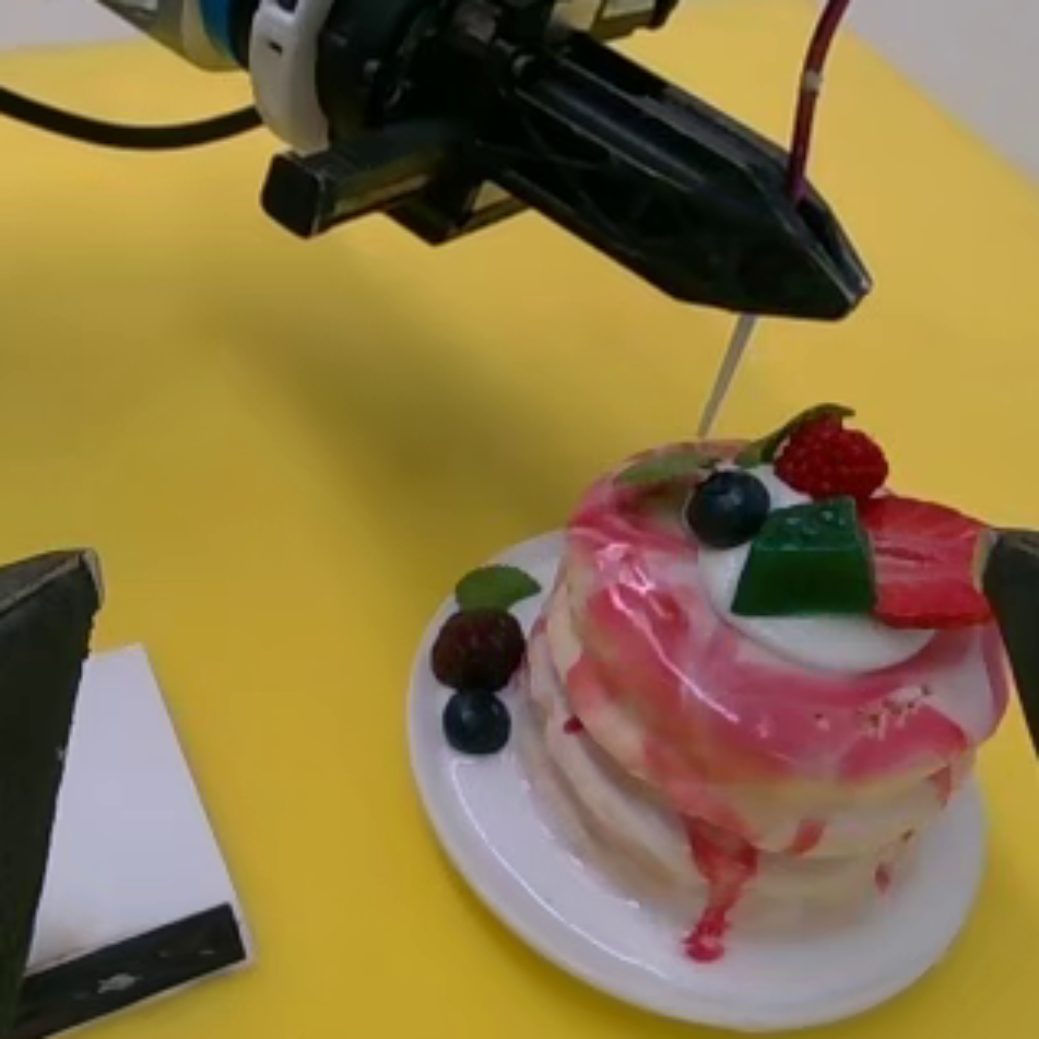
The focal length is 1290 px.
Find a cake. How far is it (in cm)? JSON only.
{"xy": [768, 683], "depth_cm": 19.8}
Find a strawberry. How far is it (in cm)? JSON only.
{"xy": [929, 548], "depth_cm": 20.6}
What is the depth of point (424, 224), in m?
0.256
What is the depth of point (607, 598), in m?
0.212
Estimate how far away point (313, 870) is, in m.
0.252
